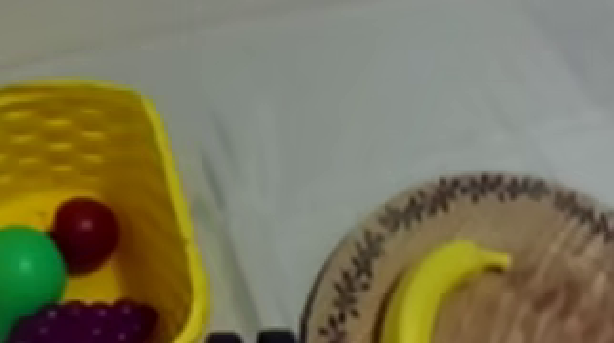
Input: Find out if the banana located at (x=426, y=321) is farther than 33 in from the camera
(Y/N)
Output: N
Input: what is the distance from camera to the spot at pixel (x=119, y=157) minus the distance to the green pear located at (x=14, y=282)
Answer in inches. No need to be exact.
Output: The spot at pixel (x=119, y=157) sits 3 in further back.
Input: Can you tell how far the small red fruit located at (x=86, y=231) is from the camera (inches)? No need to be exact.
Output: Maybe 20 in.
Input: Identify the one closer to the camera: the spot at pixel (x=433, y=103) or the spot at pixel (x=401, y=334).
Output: The closer one is the spot at pixel (x=401, y=334).
